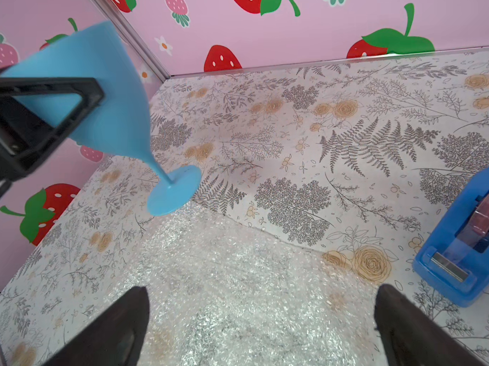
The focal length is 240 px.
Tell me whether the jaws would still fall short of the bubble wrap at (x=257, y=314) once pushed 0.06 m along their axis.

Yep

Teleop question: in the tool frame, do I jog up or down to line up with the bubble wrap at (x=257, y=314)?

Down

